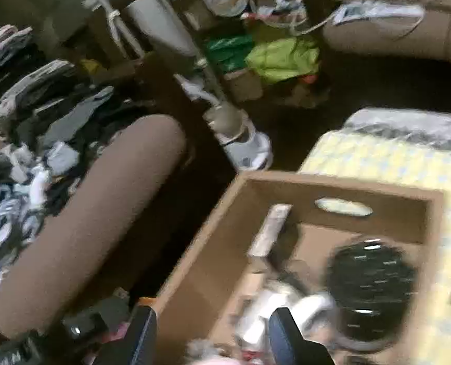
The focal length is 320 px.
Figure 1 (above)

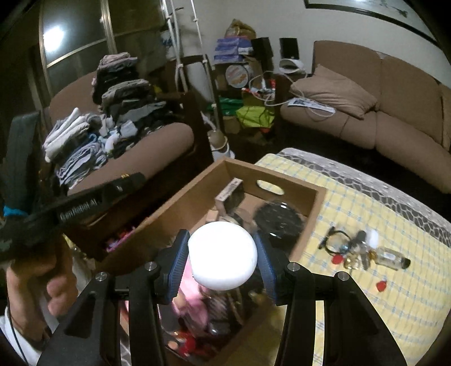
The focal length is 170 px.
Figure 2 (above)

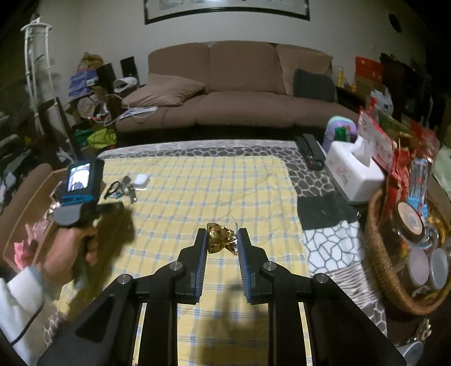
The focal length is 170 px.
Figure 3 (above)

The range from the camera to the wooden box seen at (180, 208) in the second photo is 31.9 centimeters.
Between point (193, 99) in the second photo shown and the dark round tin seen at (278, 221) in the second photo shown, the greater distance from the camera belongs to point (193, 99) in the second photo shown.
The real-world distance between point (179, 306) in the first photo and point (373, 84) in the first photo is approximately 100.9 centimeters.
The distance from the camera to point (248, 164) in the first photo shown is 119.6 centimeters.
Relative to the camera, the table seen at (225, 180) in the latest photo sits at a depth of 43.2 centimeters.
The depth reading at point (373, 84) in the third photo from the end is 99.5 centimeters.
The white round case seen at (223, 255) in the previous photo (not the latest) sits 10.2 centimeters from the camera.
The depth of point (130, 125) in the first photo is 86.6 centimeters.
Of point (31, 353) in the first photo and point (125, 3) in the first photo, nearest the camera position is point (31, 353) in the first photo.
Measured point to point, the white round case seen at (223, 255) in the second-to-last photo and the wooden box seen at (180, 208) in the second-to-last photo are 23.0 centimeters apart.
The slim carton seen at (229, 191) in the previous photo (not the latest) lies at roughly 35.1 centimeters from the camera.
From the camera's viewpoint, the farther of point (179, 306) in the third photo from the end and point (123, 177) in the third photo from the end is point (123, 177) in the third photo from the end.
